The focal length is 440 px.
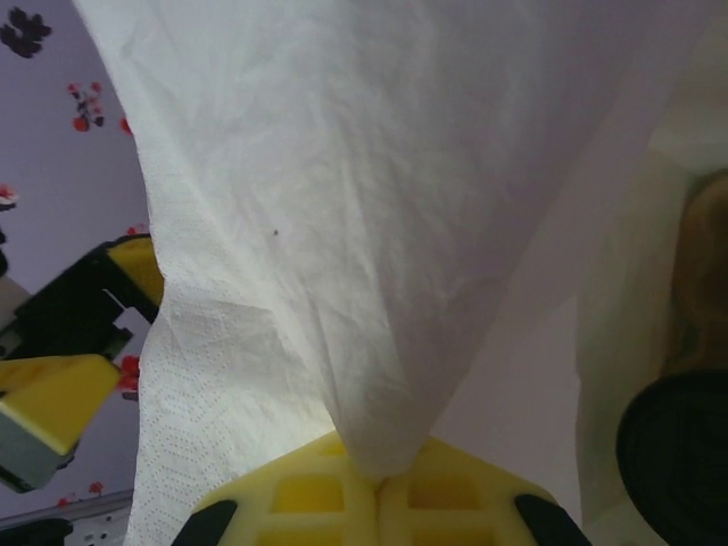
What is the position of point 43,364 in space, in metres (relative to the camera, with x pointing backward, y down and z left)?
(-0.190, 0.039, 0.140)

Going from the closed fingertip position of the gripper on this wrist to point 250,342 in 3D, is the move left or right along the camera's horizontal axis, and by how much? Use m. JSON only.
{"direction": "left", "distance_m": 0.027}

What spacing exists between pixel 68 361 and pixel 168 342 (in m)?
0.126

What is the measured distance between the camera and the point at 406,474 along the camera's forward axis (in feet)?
0.230

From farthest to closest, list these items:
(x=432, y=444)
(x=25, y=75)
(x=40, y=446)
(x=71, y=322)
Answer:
1. (x=25, y=75)
2. (x=71, y=322)
3. (x=40, y=446)
4. (x=432, y=444)

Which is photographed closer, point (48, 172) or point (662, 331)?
point (662, 331)

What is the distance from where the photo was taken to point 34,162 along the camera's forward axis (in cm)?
58.7

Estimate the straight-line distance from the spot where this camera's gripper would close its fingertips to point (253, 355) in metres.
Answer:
0.033

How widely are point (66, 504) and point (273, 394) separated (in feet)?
2.546

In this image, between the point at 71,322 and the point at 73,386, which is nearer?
the point at 73,386

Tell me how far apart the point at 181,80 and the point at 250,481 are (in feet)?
0.290

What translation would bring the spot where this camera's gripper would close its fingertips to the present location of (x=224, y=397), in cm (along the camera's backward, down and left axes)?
(-0.2, -1.0, 3.2)

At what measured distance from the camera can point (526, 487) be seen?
0.065 metres

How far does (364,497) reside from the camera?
2.49 inches

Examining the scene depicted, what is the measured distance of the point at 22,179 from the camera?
0.583 meters

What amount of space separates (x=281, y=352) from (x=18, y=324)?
0.747 ft

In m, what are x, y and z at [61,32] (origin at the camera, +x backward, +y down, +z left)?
(-0.566, -0.312, 0.394)

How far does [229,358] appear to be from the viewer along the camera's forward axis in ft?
0.316

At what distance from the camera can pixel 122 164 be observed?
647 mm

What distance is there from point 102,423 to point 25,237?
30.0cm

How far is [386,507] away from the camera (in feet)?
0.199

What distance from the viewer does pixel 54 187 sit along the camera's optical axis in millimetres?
606

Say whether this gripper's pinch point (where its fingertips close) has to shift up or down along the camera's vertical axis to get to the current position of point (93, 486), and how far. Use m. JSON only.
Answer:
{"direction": "down", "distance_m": 0.294}

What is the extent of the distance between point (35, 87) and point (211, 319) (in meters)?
0.661

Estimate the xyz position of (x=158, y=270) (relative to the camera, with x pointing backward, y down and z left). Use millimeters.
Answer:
(-282, -2, 134)

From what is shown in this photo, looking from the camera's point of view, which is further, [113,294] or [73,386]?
[113,294]

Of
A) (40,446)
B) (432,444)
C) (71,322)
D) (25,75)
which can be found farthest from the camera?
(25,75)
